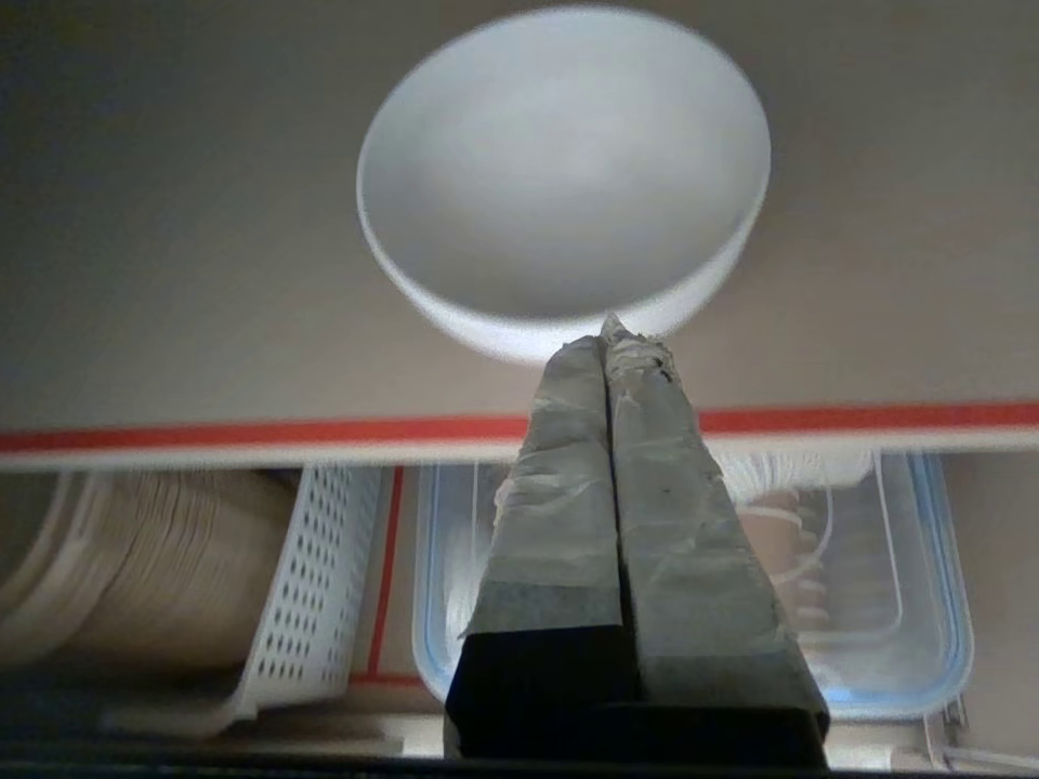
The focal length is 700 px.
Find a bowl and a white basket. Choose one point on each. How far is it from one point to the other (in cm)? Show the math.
Bowl: pixel (565, 166), depth: about 25.9 cm
White basket: pixel (296, 672), depth: about 49.2 cm
Gap in the image plane: about 33.6 cm
Depth gap = 49.2 - 25.9 = 23.3 cm
Total distance = sqrt(gap in the image plane^2 + depth gap^2) = sqrt(33.6^2 + 23.3^2) = 40.9 cm
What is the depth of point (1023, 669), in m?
0.359
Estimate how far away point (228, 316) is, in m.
0.266
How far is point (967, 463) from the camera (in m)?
0.409
